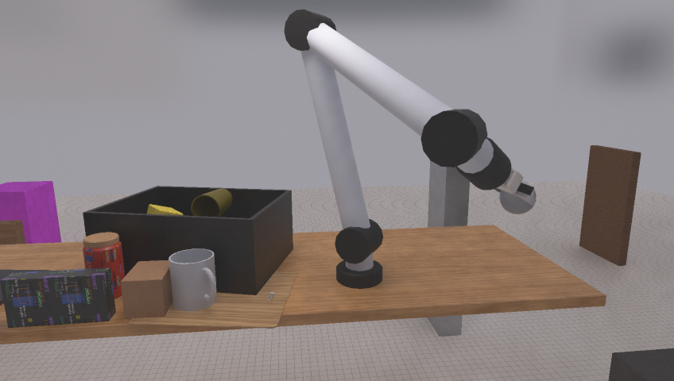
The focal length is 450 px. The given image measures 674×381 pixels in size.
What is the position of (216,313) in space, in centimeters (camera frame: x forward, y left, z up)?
(89.7, 23.9, -24.6)

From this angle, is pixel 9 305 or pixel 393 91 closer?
pixel 393 91

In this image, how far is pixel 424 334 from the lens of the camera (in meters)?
2.205

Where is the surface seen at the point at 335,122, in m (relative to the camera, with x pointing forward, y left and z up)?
(0.986, 0.003, 0.148)

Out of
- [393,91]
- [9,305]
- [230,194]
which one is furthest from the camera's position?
[230,194]

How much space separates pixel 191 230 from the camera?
3.193ft

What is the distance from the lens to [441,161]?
668 mm

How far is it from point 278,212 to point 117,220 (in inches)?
14.28

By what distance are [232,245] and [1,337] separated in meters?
0.451

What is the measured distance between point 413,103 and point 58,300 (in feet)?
2.458

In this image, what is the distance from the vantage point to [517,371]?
1.911 meters

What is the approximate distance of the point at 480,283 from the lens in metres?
1.037

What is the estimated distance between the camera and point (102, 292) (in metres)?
0.862

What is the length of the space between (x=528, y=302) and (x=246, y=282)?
0.604 metres

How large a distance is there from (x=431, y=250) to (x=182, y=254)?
663mm

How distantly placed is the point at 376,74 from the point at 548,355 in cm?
177.9

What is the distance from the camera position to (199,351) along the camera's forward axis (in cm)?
207.5

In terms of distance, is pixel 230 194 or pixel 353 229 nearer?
pixel 353 229

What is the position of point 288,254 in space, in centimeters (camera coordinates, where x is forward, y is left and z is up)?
(122.5, 13.1, -17.4)

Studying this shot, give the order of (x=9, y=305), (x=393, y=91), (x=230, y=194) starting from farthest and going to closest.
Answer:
(x=230, y=194) > (x=9, y=305) > (x=393, y=91)

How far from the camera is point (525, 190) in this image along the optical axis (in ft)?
2.534

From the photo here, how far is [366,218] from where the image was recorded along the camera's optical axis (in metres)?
1.019
